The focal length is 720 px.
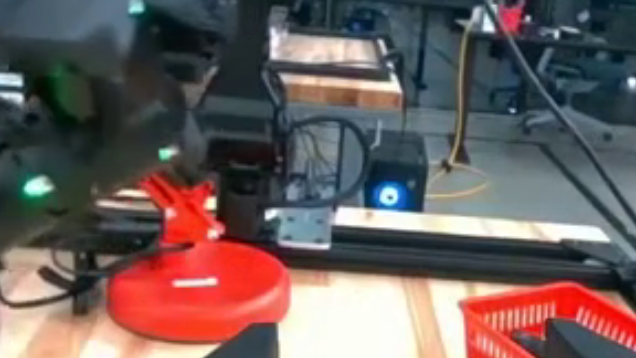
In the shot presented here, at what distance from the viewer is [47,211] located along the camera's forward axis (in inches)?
12.80

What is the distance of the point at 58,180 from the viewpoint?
32.1 cm

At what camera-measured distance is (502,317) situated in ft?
1.692

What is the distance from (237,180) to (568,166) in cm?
374.6

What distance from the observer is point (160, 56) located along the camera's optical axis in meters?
0.333

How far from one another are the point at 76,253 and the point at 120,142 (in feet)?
1.156

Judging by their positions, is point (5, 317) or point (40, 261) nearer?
point (5, 317)

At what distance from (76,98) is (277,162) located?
357 mm

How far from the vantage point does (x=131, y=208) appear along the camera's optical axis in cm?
68.2

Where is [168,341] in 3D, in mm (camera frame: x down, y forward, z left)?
(121, 535, 110)

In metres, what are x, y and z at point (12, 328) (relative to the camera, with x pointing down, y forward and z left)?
(0.111, 0.539, 0.226)

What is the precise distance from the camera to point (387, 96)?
58.67 inches

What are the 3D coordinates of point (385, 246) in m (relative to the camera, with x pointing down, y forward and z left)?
(0.067, 0.705, -0.067)

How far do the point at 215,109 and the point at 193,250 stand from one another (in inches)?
4.80

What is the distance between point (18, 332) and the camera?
532mm

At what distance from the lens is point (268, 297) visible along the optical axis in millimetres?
563

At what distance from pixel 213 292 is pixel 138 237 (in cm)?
10.6

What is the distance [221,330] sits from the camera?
1.755 feet

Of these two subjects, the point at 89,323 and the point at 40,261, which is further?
the point at 40,261

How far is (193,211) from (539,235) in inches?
15.28
